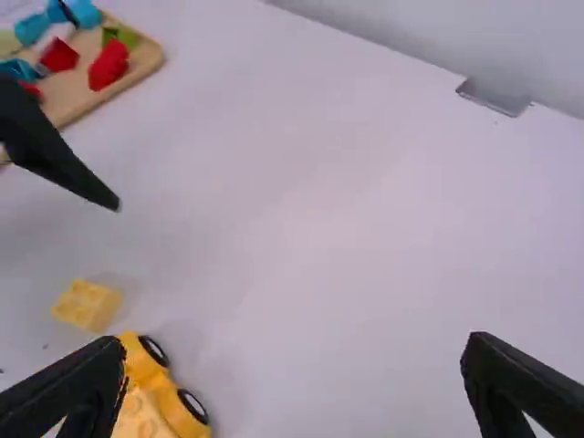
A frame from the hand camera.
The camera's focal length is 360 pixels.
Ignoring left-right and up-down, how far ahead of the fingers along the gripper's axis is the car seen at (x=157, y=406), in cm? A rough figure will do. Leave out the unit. 6
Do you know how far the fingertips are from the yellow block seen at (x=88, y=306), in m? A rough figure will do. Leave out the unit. 0.22
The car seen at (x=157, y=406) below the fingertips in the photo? yes
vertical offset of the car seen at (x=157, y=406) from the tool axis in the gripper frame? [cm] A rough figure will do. down by 11
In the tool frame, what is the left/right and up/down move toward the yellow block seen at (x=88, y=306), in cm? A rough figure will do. left by 15, down by 9
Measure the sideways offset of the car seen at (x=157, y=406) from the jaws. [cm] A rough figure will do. left by 8
